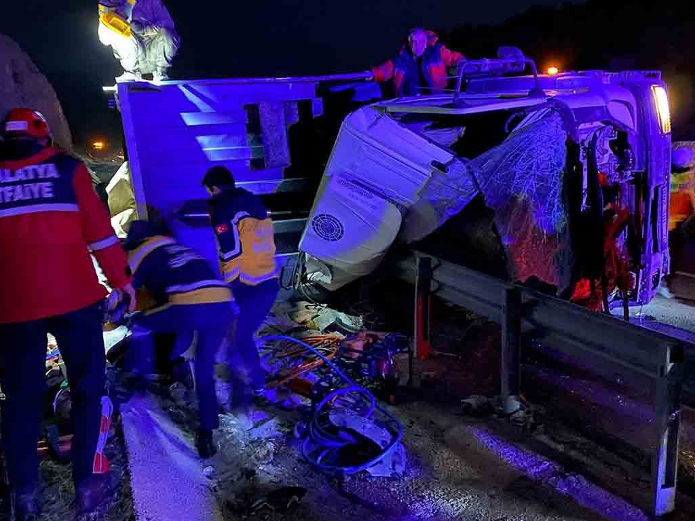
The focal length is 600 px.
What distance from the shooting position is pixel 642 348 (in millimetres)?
3166

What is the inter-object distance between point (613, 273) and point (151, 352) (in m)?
4.02

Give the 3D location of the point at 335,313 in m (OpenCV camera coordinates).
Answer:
(-0.12, 0.53, 6.02)

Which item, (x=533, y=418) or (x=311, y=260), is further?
(x=311, y=260)

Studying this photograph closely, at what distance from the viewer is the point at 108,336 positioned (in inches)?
219

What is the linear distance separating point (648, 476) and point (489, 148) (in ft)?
11.0

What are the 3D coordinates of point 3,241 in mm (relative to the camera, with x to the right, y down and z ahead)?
(-1498, -82, 2678)

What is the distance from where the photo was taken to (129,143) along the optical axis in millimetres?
6151

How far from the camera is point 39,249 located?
2.69 meters

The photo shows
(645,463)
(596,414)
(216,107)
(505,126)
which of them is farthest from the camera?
(216,107)

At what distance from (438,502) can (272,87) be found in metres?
4.90

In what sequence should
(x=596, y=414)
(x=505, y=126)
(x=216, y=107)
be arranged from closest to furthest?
(x=596, y=414), (x=505, y=126), (x=216, y=107)

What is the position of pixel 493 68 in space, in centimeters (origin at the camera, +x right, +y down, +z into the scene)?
(168, -221, 679)

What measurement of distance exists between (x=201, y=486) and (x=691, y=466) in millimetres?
2826

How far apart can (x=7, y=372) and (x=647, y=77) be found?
22.3ft

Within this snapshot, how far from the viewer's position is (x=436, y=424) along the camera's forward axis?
4.23 metres

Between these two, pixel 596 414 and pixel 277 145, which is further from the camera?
pixel 277 145

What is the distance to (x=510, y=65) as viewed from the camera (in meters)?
6.81

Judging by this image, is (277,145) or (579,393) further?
(277,145)

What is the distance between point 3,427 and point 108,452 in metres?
0.69

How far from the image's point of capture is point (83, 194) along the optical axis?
2.83 meters

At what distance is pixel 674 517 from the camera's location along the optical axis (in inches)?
121

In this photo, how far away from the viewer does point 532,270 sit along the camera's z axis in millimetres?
5080
